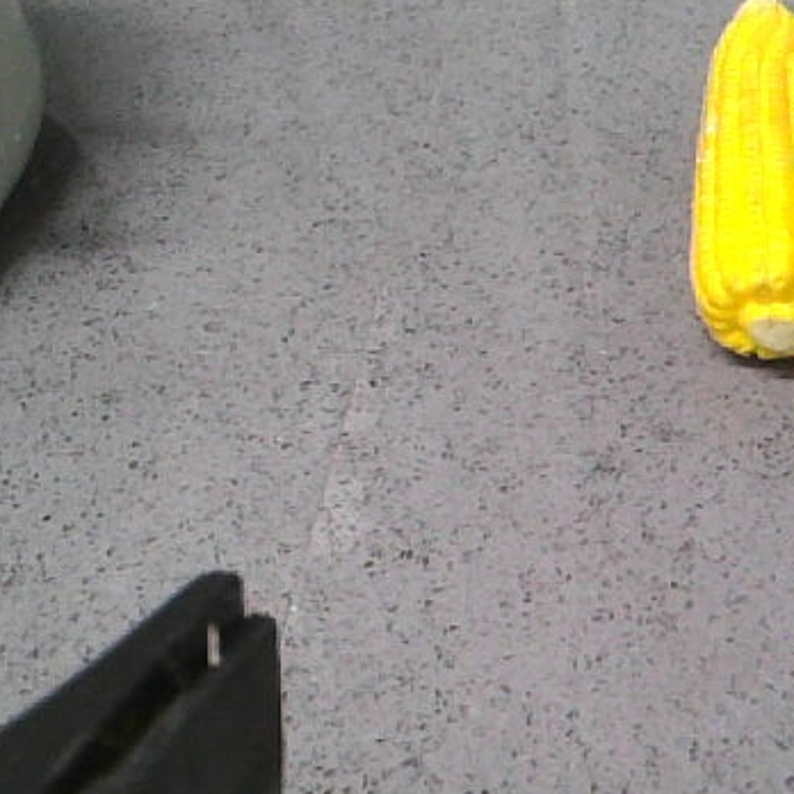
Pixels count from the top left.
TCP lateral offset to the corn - 58 millimetres to the right
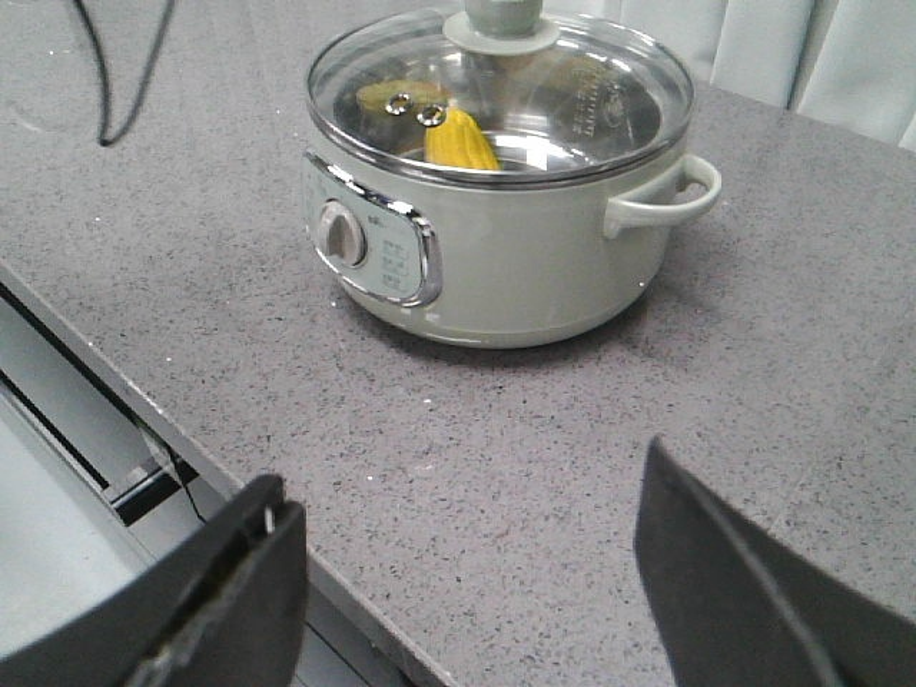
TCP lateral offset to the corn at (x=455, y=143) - 4 millimetres to the left
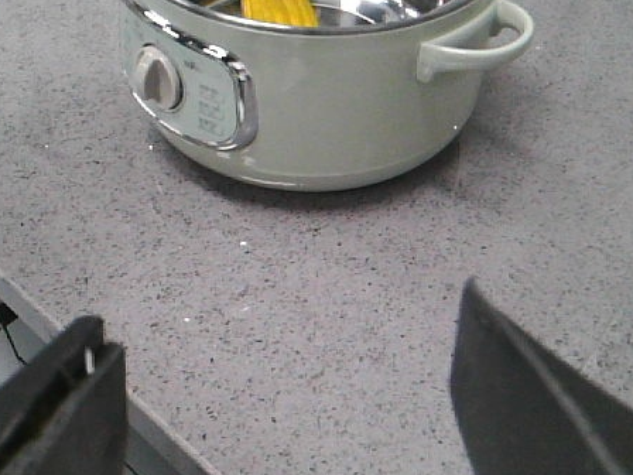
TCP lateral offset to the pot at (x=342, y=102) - 35 millimetres to the right
